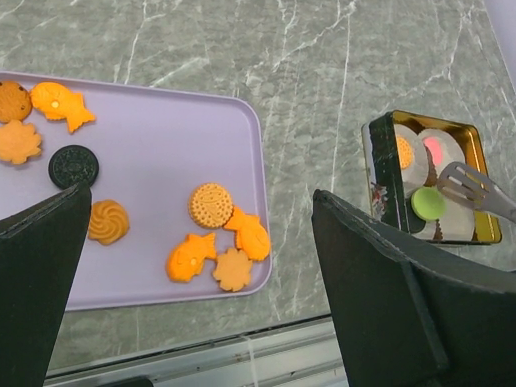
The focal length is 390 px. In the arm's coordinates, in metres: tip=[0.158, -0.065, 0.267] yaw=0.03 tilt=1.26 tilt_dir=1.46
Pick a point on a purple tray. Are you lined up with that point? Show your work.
Purple tray: pixel (160, 142)
Going straight down, the gripper lands at: (103, 251)
Gap right in the image ≈ 0.048 m
Gap up in the image ≈ 0.118 m
Image right, in the arm's axes = (cos(yaw), sin(yaw)) = (cos(0.03), sin(0.03)) = (1.000, 0.030)
Image up, in the arm's axes = (-sin(yaw), cos(yaw)) = (-0.030, 1.000)
Move = gap right × image right + gap up × image up = 0.048 × (1.000, 0.030) + 0.118 × (-0.030, 1.000) = (0.044, 0.119) m
New position = tip + move = (0.158, -0.065) + (0.044, 0.119) = (0.202, 0.054) m
Distance to move = √(0.044² + 0.119²) = 0.127 m
Lined up (within 0.02 m)? 0.127 ≥ 0.02, so no
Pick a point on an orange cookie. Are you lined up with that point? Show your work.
Orange cookie: pixel (7, 99)
Going straight down, the gripper lands at: (103, 251)
Gap right in the image ≈ -0.105 m
Gap up in the image ≈ 0.133 m
Image right, in the arm's axes = (cos(yaw), sin(yaw)) = (cos(0.03), sin(0.03)) = (1.000, 0.030)
Image up, in the arm's axes = (-sin(yaw), cos(yaw)) = (-0.030, 1.000)
Move = gap right × image right + gap up × image up = -0.105 × (1.000, 0.030) + 0.133 × (-0.030, 1.000) = (-0.109, 0.130) m
New position = tip + move = (0.158, -0.065) + (-0.109, 0.130) = (0.049, 0.065) m
Distance to move = √((-0.109)² + 0.130²) = 0.170 m
Lined up (within 0.02 m)? 0.170 ≥ 0.02, so no
